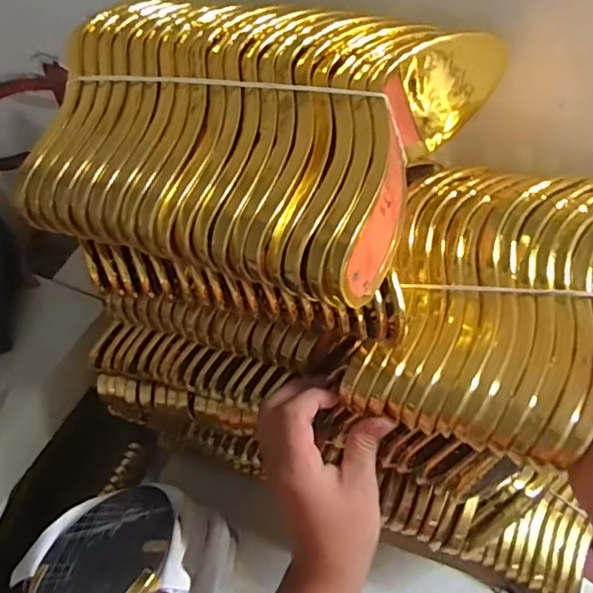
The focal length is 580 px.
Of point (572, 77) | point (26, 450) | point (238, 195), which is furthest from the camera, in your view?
point (26, 450)

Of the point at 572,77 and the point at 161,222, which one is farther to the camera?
the point at 572,77

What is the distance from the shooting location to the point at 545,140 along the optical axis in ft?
1.596

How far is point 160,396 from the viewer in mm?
584

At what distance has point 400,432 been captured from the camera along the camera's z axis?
0.456 m

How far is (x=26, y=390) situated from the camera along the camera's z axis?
551mm

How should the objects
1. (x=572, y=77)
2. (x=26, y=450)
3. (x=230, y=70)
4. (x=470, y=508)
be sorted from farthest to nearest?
(x=26, y=450)
(x=470, y=508)
(x=572, y=77)
(x=230, y=70)

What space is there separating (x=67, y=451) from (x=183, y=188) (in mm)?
540

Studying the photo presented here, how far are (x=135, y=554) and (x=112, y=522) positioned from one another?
1.48 inches

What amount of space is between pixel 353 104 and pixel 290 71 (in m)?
0.051

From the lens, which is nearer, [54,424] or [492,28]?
[492,28]

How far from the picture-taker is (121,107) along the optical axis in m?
0.390

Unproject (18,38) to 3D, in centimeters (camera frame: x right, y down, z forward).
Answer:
(-38.2, -35.5, 79.4)

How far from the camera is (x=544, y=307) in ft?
1.372

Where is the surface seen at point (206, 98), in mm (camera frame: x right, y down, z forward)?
(-60, -131, 384)

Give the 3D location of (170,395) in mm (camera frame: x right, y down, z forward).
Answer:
(-126, 99, 584)

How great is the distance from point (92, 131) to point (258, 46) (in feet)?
0.413

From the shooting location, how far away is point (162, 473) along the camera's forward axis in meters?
0.760

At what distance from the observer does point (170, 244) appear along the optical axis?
0.354 meters

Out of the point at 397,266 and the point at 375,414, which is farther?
the point at 397,266

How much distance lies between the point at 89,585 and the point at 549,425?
0.322 meters

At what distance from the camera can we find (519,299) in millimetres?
425

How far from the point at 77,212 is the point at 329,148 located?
163mm
